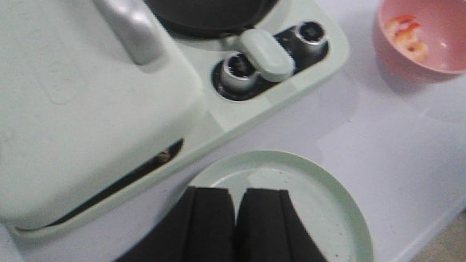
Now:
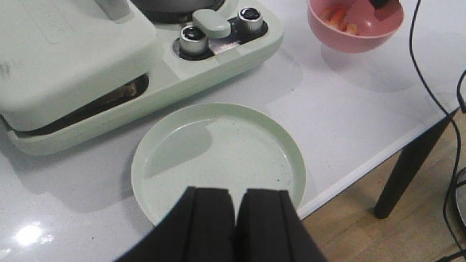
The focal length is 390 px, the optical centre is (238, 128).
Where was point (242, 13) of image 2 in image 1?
[300, 30]
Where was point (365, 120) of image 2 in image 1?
[436, 168]
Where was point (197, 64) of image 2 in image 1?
[244, 107]
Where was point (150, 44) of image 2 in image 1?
[193, 104]
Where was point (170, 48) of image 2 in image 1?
[208, 79]
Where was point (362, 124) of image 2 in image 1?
[432, 174]
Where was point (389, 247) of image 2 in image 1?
hidden
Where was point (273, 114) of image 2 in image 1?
[327, 157]
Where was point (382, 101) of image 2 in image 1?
[455, 140]
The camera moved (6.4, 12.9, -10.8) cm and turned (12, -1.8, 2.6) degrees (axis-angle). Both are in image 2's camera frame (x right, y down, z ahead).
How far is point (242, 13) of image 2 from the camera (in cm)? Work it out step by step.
In image 1: (300, 30)
Lens distortion: small
Corrected for the turn = (300, 30) rotated by (-12, 1.8, -2.6) degrees = (308, 110)
Disparity in y = 110 - 13 = 97 px
Pixels from centre = 110 - 128 = -18 px
Depth = (focal length × move down - pixels from centre × move ahead) / disparity = (390 × 12.9 - (-18) × (-10.8)) / 97 = (5031 - 194.4) / 97 = 4836.6 / 97 = 49.9 cm
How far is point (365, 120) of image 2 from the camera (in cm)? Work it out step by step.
In image 1: (436, 168)
Lens distortion: small
Corrected for the turn = (436, 168) rotated by (-12, 1.8, -2.6) degrees = (464, 245)
Disparity in y = 245 - 120 = 125 px
Pixels from centre = 245 - 128 = 117 px
Depth = (focal length × move down - pixels from centre × move ahead) / disparity = (390 × 12.9 - 117 × (-10.8)) / 125 = (5031 - (-1263.6)) / 125 = 6294.6 / 125 = 50.4 cm
